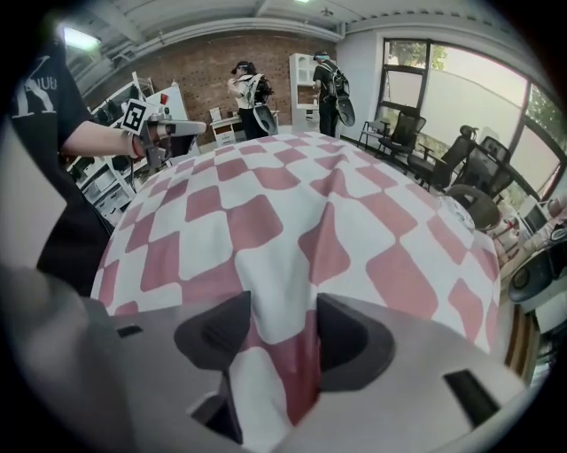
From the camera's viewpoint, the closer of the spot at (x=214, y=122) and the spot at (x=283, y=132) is the spot at (x=214, y=122).
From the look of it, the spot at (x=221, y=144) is 2.00 m from the camera.
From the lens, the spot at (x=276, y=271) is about 0.14 m away.
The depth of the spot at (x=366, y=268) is 0.13 m.
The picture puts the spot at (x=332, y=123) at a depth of 1.87 m.
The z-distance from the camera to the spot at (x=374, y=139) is 2.29 m.
